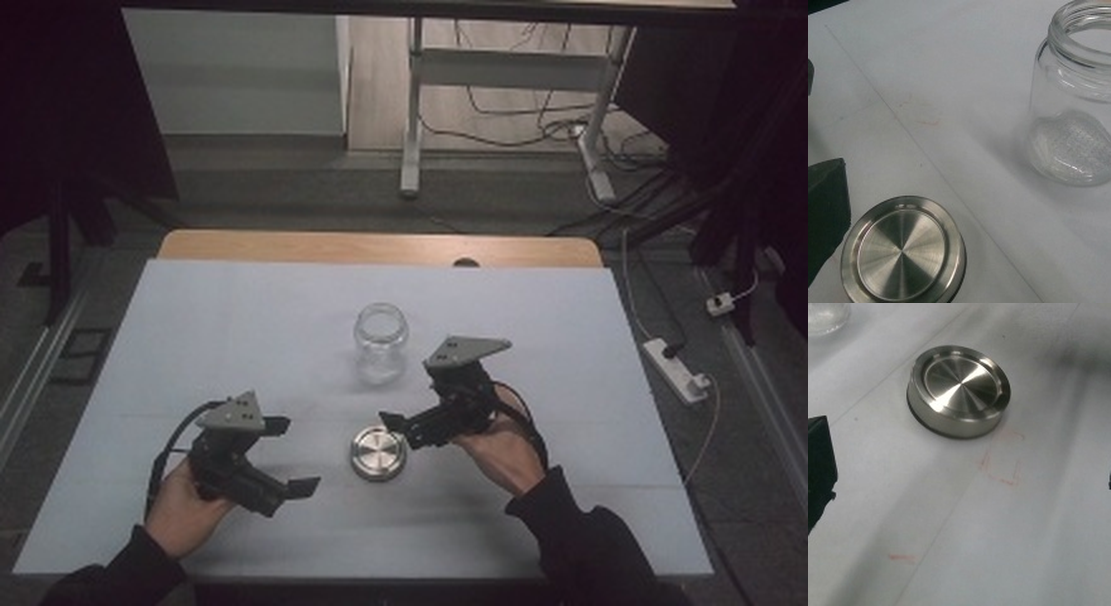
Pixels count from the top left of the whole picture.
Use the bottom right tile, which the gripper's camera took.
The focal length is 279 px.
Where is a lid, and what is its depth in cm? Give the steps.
Position in the image: (959, 390)
Edge pixels: (911, 369), (1002, 414)
Size in pixels = sqrt((1002 - 911)^2 + (414 - 369)^2) = 102 px
Physical size: about 6.8 cm
Depth = focal length * physical size / size in pixels = 279 * 6.8 / 102 = 18.6 cm
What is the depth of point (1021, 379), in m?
0.24
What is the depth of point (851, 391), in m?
0.19
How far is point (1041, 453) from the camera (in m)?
0.20
